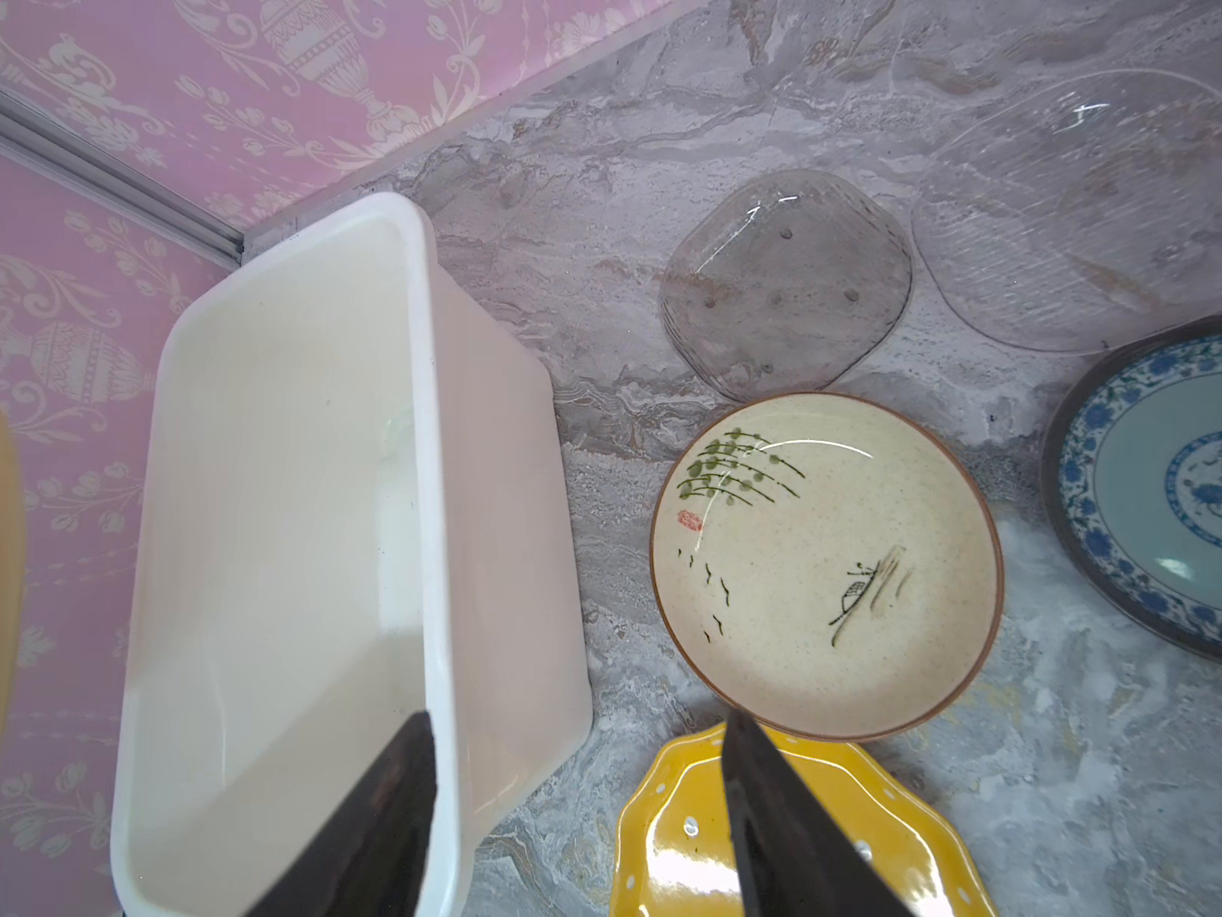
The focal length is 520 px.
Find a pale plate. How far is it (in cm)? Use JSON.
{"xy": [827, 562], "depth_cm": 30.6}
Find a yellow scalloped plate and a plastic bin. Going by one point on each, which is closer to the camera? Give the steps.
Yellow scalloped plate: pixel (674, 848), depth: about 31.0 cm
Plastic bin: pixel (353, 587), depth: about 42.2 cm
Compare the depths: 31.0 < 42.2
Closer to the camera: yellow scalloped plate
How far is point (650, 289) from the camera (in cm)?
40.1
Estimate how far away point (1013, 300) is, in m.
0.295
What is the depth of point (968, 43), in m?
0.333
